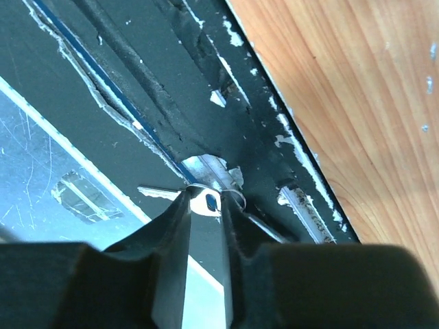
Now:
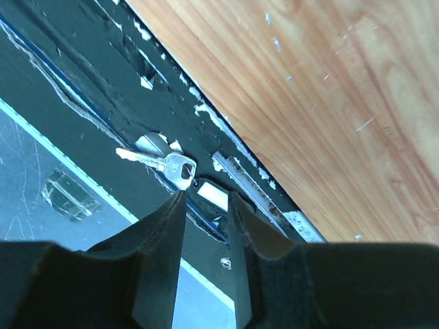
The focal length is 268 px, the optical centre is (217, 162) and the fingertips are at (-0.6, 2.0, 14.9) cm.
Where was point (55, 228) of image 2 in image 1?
[61, 223]
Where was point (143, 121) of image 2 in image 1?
[201, 140]
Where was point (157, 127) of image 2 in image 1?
[218, 149]
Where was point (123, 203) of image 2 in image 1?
[150, 216]
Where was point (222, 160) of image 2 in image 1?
[291, 195]
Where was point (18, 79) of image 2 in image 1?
[37, 66]
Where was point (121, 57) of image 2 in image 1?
[191, 62]
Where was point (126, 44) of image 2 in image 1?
[202, 45]
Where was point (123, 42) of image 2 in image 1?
[198, 42]
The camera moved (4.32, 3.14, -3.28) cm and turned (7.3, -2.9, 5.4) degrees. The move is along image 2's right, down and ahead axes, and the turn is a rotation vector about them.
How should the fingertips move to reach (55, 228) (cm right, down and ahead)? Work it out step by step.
In image 1: (61, 223)
Lens distortion: small
Corrected for the turn = (61, 223) rotated by (-7.3, 2.9, -5.4) degrees = (81, 272)
Shift in y = 272 - 228 = 44 px
Pixels from centre = 272 - 162 = 110 px
Depth = (focal length * move down - pixels from centre * move ahead) / shift = (268 * 3.14 - 110 * (-3.28)) / 44 = (841.52 - (-360.8)) / 44 = 1202.32 / 44 = 27.3 cm
Right of the camera: about -16.8 cm
Down from the camera: about 6.8 cm
From the fingertips = (right, down, depth) - fingertips = (-16.8, 6.8, 27.3) - (-0.6, 2.0, 14.9) = (-16.2, 4.8, 12.4) cm
Is that point where the fingertips would close? no
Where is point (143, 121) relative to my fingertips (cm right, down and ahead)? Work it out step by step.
In image 1: (201, 140)
Lens distortion: small
Corrected for the turn = (201, 140) rotated by (-7.3, 2.9, -5.4) degrees = (214, 175)
Shift in x = 214 - 143 = 71 px
Pixels from centre = 214 - 217 = -3 px
Depth = (focal length * move right - pixels from centre * move ahead) / shift = (268 * 4.32 - (-3) * (-3.28)) / 71 = (1157.76 - 9.84) / 71 = 1147.92 / 71 = 16.2 cm
Right of the camera = (x - centre x) * depth / focal length = (143 - 217) * 16.2 / 268 = -4.5 cm
Down from the camera = (y - centre y) * depth / focal length = (121 - 162) * 16.2 / 268 = -2.5 cm
From the fingertips = (right, down, depth) - fingertips = (-4.5, -2.5, 16.2) - (-0.6, 2.0, 14.9) = (-3.9, -4.5, 1.3) cm
Is that point where the fingertips would close? no
